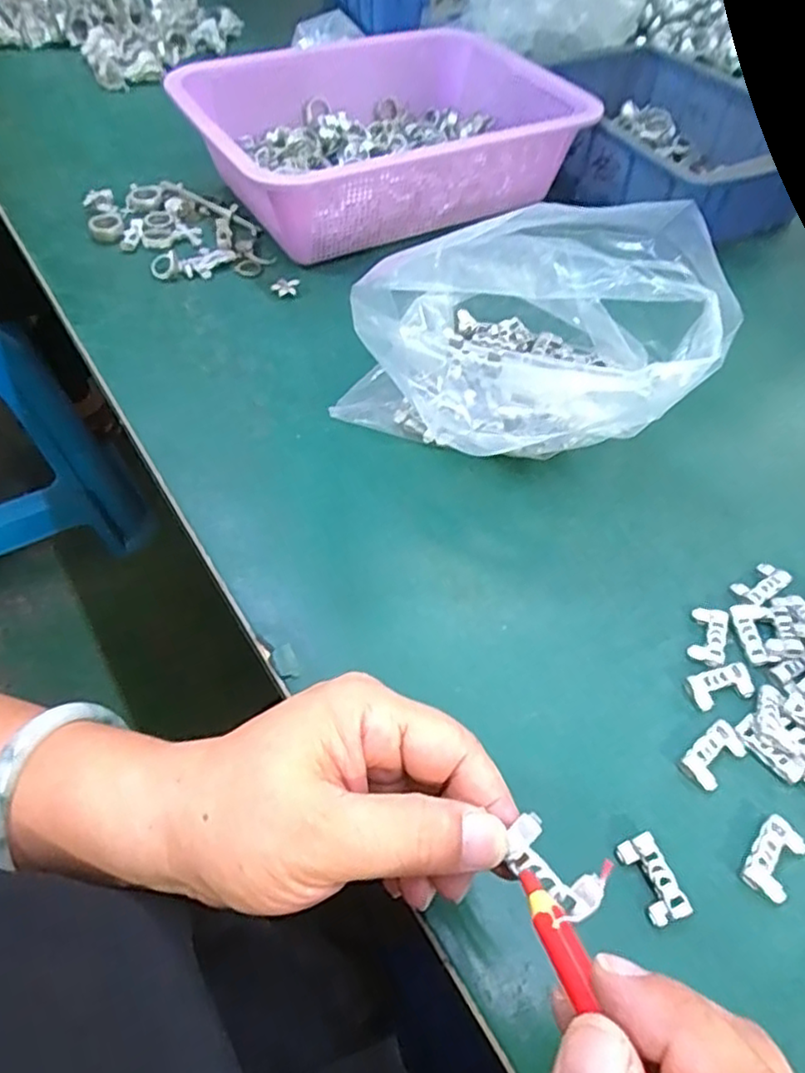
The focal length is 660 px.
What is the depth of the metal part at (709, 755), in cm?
28.6
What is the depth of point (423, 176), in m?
0.520
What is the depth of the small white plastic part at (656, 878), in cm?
25.4
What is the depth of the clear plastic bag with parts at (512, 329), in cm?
36.7
